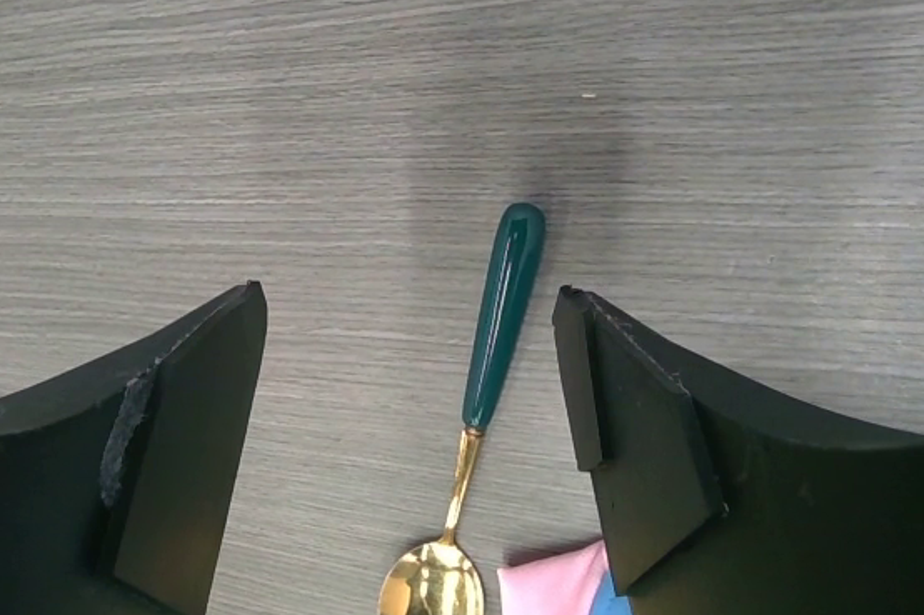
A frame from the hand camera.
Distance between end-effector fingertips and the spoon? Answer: 5.8 inches.
